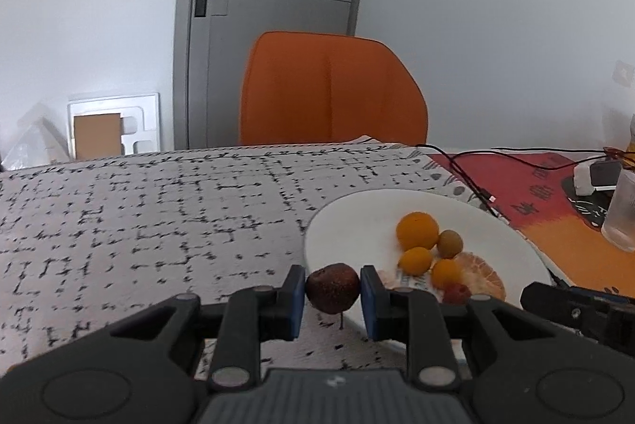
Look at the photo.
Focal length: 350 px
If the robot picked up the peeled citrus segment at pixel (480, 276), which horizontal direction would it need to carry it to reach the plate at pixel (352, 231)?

left

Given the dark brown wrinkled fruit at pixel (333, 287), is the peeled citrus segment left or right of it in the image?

right

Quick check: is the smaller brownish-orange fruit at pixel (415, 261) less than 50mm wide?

Yes.

